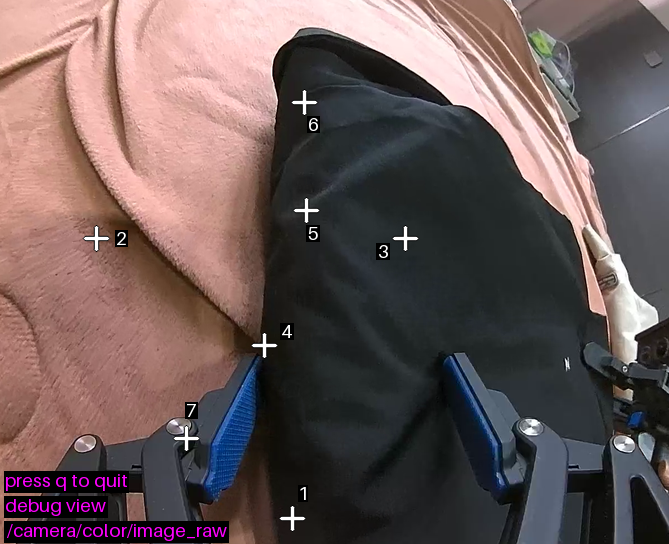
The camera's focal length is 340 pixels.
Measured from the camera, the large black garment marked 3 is 132 millimetres away.
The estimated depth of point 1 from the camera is 97 millimetres.
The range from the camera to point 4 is 116 millimetres.
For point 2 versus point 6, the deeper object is point 6.
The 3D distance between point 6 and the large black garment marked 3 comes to 74 millimetres.
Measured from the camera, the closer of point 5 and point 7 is point 7.
